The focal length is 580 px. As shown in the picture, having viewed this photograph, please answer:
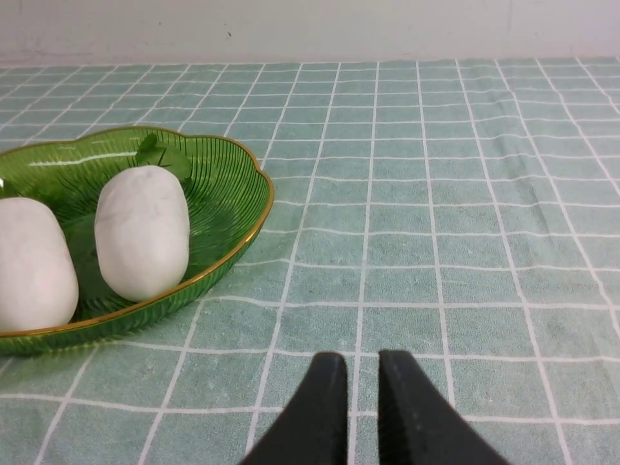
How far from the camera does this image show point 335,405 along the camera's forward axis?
0.092m

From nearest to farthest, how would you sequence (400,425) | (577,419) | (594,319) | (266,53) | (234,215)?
(400,425) < (577,419) < (594,319) < (234,215) < (266,53)

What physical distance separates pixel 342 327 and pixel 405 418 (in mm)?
257

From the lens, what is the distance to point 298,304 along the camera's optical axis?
14.24 inches

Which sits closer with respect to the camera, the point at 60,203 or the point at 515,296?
the point at 515,296

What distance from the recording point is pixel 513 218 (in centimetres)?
43.3

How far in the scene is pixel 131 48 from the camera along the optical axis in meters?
0.825

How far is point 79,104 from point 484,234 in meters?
0.500

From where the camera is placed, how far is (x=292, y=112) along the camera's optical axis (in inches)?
25.71

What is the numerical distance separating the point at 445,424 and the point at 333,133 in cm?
52.6

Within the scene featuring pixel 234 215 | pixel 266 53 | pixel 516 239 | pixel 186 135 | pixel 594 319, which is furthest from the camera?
pixel 266 53

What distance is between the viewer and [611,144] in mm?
533

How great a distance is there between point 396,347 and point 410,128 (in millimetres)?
324

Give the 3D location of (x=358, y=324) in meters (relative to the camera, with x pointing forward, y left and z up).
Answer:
(0.343, -0.028, -0.054)

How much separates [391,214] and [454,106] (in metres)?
0.250

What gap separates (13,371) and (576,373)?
11.84 inches

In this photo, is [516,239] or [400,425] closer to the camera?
[400,425]

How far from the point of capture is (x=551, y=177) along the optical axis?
486mm

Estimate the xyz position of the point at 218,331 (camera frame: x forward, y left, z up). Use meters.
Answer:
(0.345, 0.053, -0.058)

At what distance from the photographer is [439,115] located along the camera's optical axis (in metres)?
0.622

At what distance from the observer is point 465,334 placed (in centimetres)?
32.9

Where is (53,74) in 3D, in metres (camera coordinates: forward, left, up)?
(0.795, 0.335, 0.207)
